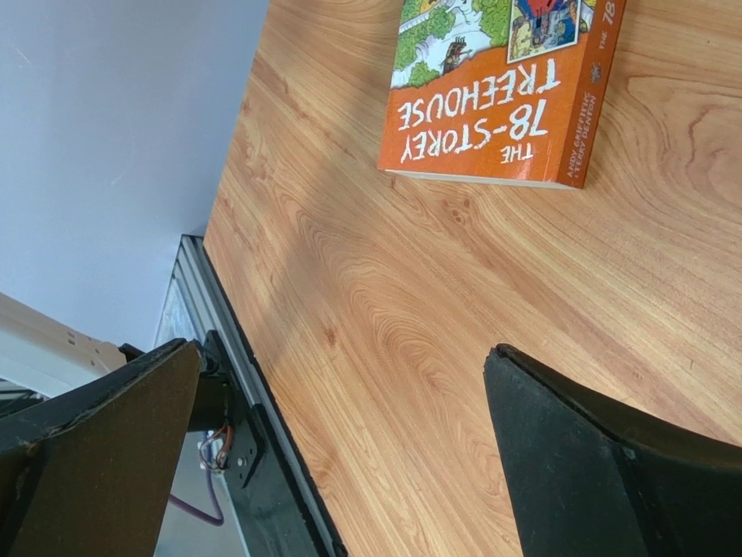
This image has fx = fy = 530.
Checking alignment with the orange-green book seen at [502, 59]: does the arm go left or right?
right
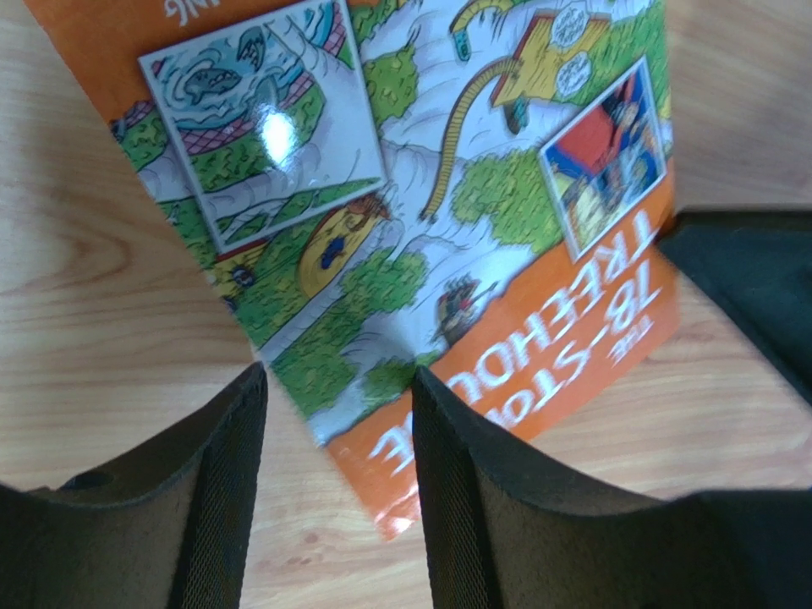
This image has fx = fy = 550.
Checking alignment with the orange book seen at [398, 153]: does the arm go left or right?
right
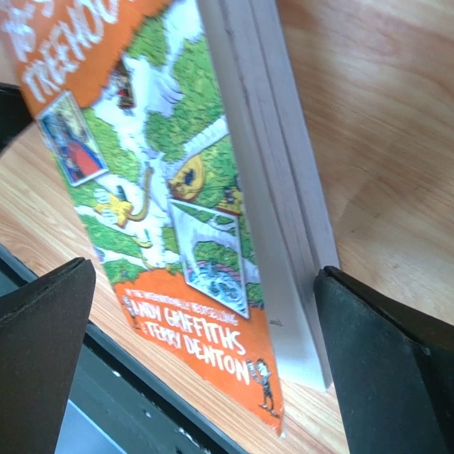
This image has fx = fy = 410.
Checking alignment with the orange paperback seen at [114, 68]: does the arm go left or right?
left
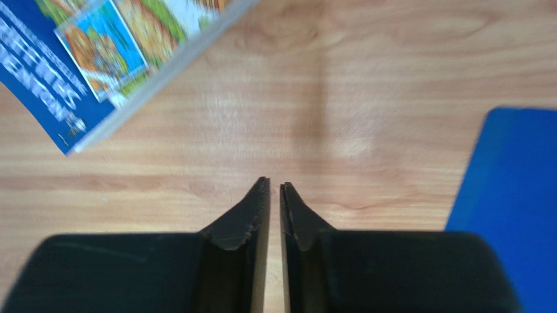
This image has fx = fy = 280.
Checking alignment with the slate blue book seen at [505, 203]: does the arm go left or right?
right
